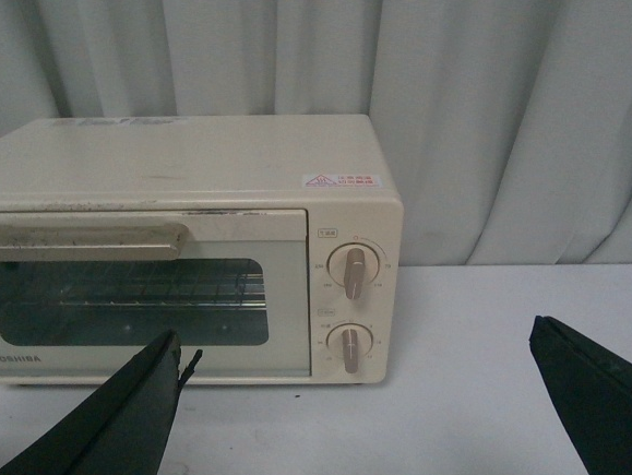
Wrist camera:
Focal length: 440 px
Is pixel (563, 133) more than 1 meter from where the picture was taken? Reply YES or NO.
NO
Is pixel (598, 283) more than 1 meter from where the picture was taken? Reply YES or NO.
NO
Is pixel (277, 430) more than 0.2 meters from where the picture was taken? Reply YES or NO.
YES
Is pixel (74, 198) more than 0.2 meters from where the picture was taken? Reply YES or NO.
YES
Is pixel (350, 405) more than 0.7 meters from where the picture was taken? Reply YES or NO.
NO
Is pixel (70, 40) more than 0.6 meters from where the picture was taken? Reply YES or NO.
NO
